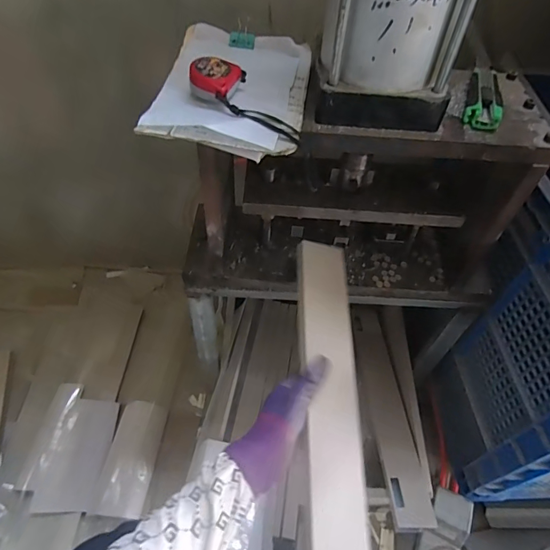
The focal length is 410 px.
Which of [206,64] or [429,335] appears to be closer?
[206,64]

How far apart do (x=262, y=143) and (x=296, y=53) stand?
18.2cm

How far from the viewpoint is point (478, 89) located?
494 mm

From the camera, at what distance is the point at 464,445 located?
826 mm

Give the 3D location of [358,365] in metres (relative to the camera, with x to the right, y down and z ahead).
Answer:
(0.201, 0.219, 0.998)

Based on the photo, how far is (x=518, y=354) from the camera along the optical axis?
674 millimetres

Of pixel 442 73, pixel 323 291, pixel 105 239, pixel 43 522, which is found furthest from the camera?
pixel 105 239

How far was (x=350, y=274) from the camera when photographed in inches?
26.84

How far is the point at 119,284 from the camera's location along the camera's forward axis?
1.177 meters

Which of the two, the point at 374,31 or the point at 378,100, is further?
the point at 378,100

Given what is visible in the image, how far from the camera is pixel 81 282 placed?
1.200 metres

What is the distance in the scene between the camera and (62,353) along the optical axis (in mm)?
1034

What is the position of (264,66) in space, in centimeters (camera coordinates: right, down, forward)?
(-1.4, -27.3, 54.2)

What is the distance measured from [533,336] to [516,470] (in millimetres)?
230

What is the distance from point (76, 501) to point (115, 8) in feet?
3.175

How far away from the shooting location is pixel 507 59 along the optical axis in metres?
0.783

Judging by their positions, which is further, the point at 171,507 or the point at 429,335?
the point at 429,335

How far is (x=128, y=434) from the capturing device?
0.907 meters

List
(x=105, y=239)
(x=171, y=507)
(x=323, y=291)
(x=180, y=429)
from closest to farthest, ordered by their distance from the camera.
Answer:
(x=171, y=507) → (x=323, y=291) → (x=180, y=429) → (x=105, y=239)

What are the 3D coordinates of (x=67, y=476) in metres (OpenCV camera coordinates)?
(-0.433, 0.422, 0.867)

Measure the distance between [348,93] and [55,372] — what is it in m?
0.935

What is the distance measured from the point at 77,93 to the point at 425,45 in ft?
2.452

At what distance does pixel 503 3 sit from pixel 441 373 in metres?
0.699
